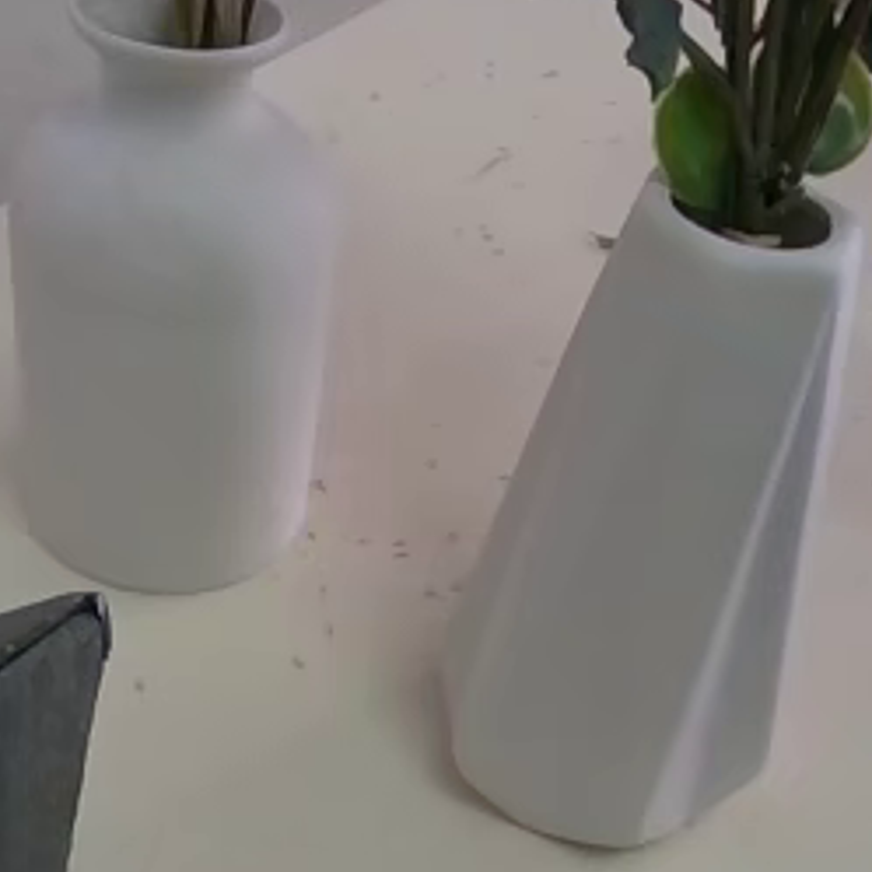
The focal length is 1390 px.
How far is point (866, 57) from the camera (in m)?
0.240
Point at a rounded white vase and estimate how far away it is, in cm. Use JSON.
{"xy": [166, 194], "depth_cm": 28.6}
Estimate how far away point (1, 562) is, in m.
0.351
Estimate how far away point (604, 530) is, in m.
0.265
